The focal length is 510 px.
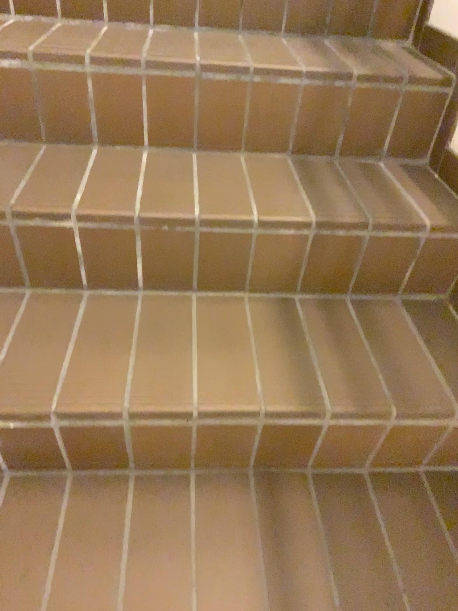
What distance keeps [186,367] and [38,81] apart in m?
0.63

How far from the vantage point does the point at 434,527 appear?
0.85 m

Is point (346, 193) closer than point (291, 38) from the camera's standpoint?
Yes

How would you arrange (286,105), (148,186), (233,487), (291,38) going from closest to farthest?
(233,487)
(148,186)
(286,105)
(291,38)

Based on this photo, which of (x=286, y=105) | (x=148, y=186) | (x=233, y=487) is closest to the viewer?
(x=233, y=487)

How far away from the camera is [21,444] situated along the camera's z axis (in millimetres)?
791

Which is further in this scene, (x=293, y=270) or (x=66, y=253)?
(x=293, y=270)

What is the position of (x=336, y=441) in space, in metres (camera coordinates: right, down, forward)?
(0.18, 0.24, 0.85)

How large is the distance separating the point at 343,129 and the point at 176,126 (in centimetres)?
36

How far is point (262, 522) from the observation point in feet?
2.73

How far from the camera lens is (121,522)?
32.1 inches

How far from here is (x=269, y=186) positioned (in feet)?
3.30

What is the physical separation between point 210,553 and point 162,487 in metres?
0.14

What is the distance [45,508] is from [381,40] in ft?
4.08

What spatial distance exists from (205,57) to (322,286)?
1.83 ft

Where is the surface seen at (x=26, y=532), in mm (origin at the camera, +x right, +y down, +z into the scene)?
(-316, 365, 792)

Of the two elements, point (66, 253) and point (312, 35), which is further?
point (312, 35)

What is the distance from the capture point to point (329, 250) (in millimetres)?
944

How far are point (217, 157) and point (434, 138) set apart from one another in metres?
0.47

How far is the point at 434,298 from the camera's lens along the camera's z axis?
3.39 feet

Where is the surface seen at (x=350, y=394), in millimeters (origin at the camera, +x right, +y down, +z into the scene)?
(200, 154, 825)

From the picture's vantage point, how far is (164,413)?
767 mm

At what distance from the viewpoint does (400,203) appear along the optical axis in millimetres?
1002
